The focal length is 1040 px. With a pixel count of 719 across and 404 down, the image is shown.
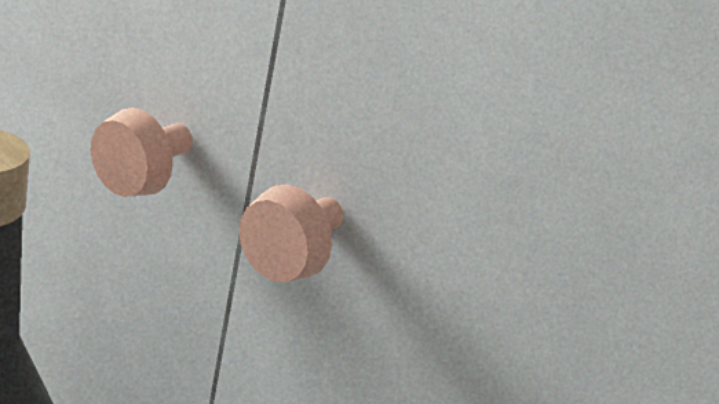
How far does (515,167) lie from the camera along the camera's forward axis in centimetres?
27.1

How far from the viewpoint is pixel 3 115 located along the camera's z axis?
38.1cm

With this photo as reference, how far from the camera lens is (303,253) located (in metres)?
0.282

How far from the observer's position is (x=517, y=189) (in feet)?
0.895

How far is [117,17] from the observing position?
0.335 m

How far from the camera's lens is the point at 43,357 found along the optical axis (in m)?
0.409

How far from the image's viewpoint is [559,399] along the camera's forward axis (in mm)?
283
